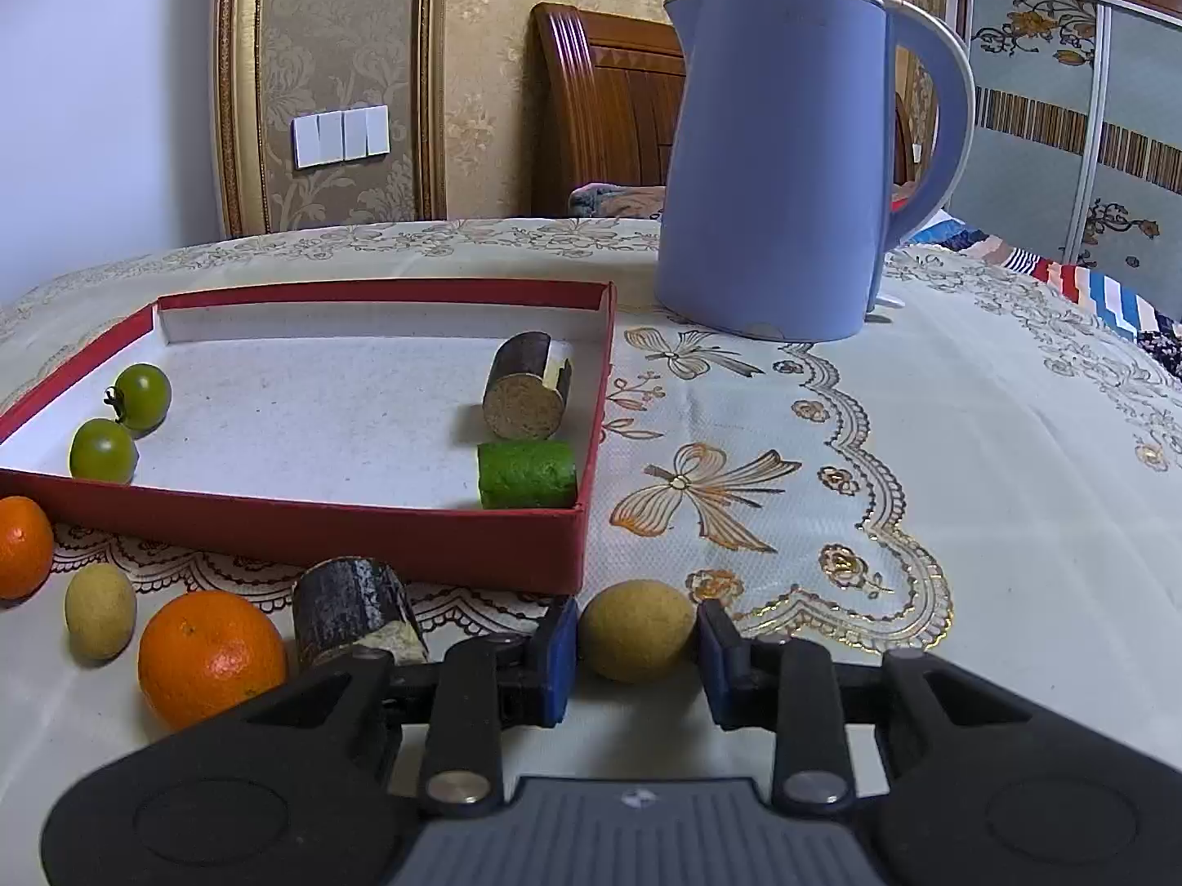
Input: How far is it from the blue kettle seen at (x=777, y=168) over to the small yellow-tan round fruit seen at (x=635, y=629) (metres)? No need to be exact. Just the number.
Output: 0.29
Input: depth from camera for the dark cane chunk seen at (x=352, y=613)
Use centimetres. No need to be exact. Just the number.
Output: 13
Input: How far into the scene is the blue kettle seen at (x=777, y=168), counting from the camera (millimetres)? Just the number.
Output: 316
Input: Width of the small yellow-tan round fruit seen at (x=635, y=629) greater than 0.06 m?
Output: no
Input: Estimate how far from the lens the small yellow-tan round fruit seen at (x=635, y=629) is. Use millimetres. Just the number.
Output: 129
